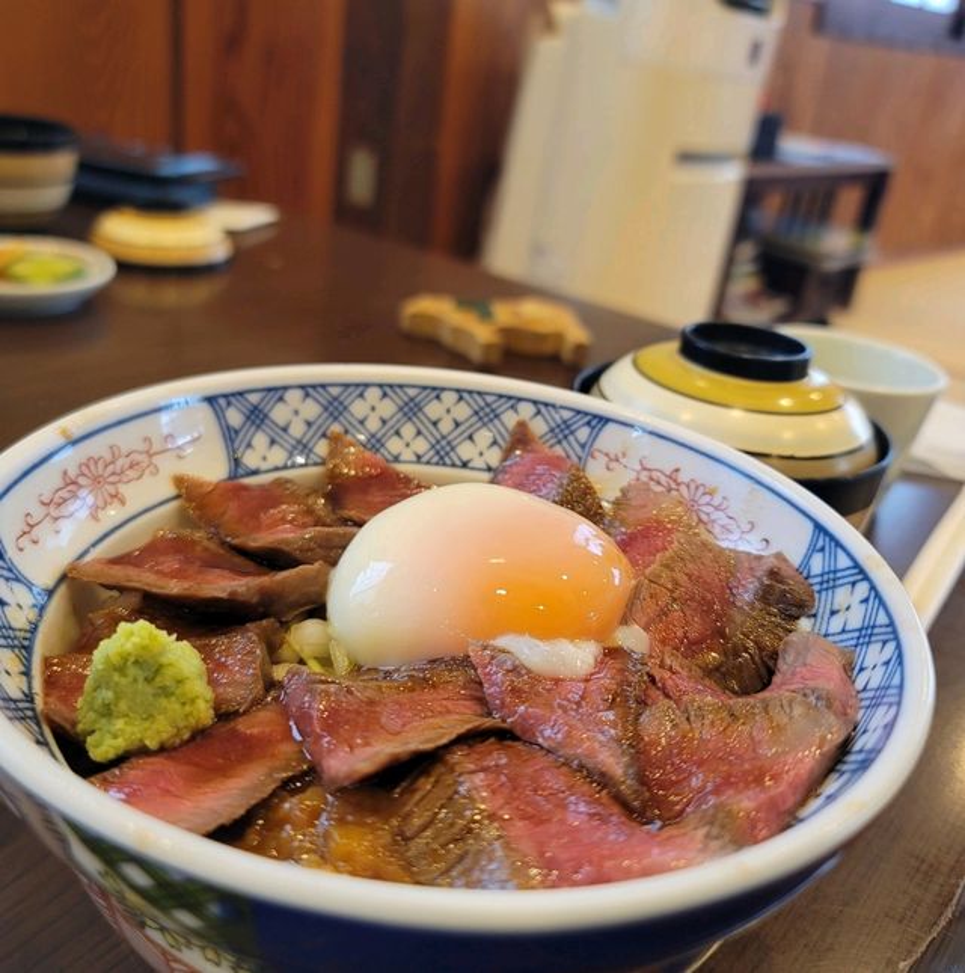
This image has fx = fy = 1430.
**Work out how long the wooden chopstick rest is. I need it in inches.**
approximately 3.4 inches

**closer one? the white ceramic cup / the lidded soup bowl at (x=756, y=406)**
the lidded soup bowl

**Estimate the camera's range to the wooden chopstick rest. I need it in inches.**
approximately 24.9 inches

